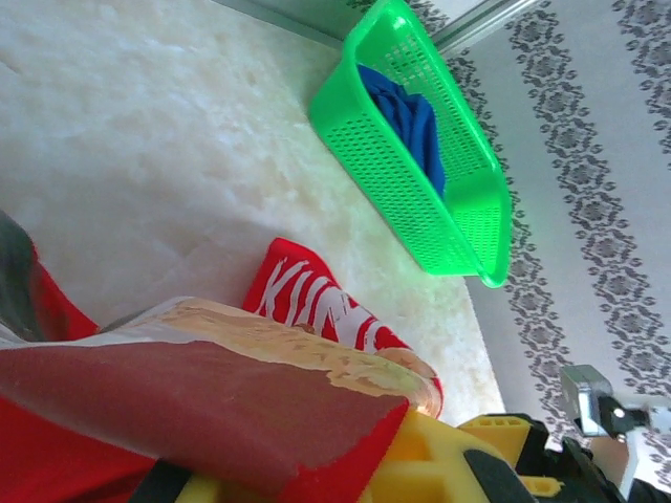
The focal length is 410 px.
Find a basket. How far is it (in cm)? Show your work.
Pixel: (455, 235)
Edges: (346, 40), (494, 286)
Size in pixels = √((494 − 346)² + (286 − 40)²) = 287 px
Actual size ≈ 34.4 cm
Distance = focal length × actual size / size in pixels = 410 × 34.4 / 287 = 49.1 cm
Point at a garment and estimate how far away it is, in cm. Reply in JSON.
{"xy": [409, 114], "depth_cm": 52.3}
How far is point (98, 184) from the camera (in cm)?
28.9
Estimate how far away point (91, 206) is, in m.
0.282
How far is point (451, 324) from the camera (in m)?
0.622
